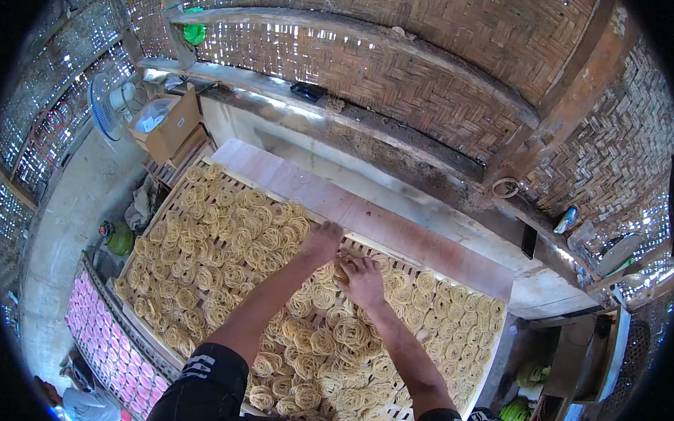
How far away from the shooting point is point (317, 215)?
64.0 cm

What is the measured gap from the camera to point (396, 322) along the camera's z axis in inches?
16.71

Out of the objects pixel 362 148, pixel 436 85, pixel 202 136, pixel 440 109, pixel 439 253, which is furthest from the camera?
pixel 202 136

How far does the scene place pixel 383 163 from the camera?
2.379 feet

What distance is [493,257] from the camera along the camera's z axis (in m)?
0.744

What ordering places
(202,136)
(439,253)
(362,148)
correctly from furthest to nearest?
(202,136) → (362,148) → (439,253)

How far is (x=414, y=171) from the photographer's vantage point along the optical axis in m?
0.715

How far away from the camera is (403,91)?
1.856 feet

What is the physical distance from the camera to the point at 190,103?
0.733m

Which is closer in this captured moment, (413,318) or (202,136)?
(413,318)

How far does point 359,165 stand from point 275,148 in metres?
0.366

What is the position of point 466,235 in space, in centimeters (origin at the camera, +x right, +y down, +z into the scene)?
(47.8, 9.4, 74.5)

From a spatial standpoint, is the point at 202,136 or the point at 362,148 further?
the point at 202,136

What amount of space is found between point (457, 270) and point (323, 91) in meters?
0.715

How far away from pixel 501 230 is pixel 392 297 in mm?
482

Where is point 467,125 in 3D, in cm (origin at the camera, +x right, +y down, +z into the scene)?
(38.3, -24.8, 55.3)

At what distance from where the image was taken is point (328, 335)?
1.658 ft

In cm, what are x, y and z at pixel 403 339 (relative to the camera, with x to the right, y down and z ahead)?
(13.2, 25.9, 38.9)

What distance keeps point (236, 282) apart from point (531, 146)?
2.750 feet

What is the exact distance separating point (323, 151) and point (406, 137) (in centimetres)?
28.3

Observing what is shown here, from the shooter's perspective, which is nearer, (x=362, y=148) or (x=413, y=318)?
(x=413, y=318)

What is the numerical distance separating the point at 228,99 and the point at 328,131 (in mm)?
440

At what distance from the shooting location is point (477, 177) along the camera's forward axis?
1.987ft
